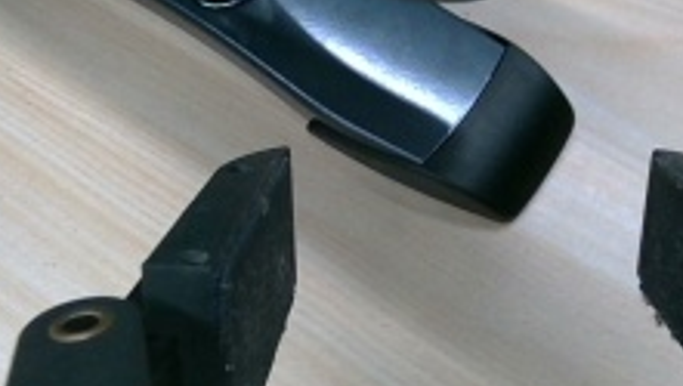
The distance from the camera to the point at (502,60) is 179 mm.
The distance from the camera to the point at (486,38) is 182 mm.
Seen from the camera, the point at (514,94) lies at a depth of 176 mm.
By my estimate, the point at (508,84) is 177 mm from the camera.
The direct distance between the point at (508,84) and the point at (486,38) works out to 16 mm.
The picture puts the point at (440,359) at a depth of 169 mm.
